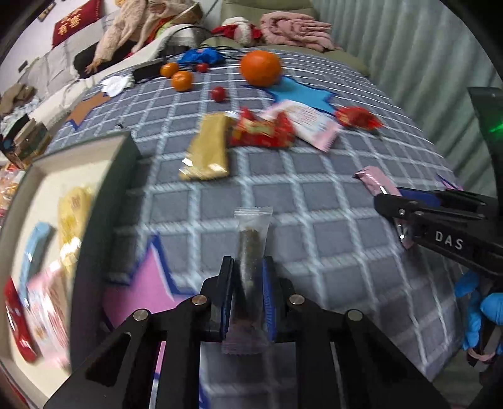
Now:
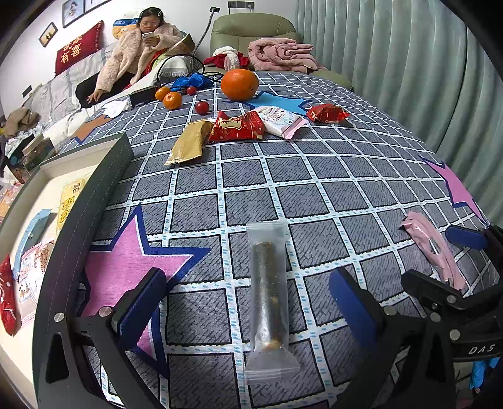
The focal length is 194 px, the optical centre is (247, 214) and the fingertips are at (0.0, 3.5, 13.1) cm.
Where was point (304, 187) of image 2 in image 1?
[339, 225]
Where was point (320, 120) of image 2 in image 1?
[351, 125]
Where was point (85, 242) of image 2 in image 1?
[99, 275]
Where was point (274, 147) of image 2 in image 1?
[307, 163]
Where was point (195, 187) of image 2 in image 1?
[222, 216]
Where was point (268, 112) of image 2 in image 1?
[300, 112]
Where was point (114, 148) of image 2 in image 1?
[117, 155]
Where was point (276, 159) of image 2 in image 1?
[312, 185]
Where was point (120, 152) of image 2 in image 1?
[126, 157]
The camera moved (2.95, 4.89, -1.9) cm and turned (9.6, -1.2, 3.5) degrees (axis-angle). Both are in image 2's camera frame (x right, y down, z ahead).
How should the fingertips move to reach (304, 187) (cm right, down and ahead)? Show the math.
In image 1: (339, 225)
Lens distortion: small
Without the rotation = (339, 225) rotated by (-9.6, 1.2, -3.5) degrees = (348, 252)
Disparity in y = 252 - 187 = 65 px
Pixels from centre = 252 - 214 = 38 px
Depth = (focal length * move down - pixels from centre * move ahead) / disparity = (194 * 4.89 - 38 * (-1.9)) / 65 = (948.66 - (-72.2)) / 65 = 1020.86 / 65 = 15.7 cm
Right of the camera ~ 4.8 cm
Down from the camera ~ -2.3 cm
Offset = (right, down, depth) - fingertips = (4.8, -2.3, 15.7) - (0.0, 3.5, 13.1) = (4.8, -5.8, 2.6) cm
If I closed now, would that point be between the fingertips? no
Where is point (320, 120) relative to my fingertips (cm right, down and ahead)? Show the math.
In image 1: (351, 125)
Lens distortion: significant, but it mostly cancels in the depth
Without the rotation = (351, 125) rotated by (-9.6, 1.2, -3.5) degrees = (345, 155)
Disparity in y = 155 - 120 = 35 px
Pixels from centre = 155 - 214 = -59 px
Depth = (focal length * move down - pixels from centre * move ahead) / disparity = (194 * 4.89 - (-59) * (-1.9)) / 35 = (948.66 - 112.1) / 35 = 836.56 / 35 = 23.9 cm
Right of the camera ~ 10.4 cm
Down from the camera ~ -13.4 cm
Offset = (right, down, depth) - fingertips = (10.4, -13.4, 23.9) - (0.0, 3.5, 13.1) = (10.4, -16.9, 10.8) cm
If I closed now, would that point be between the fingertips? no
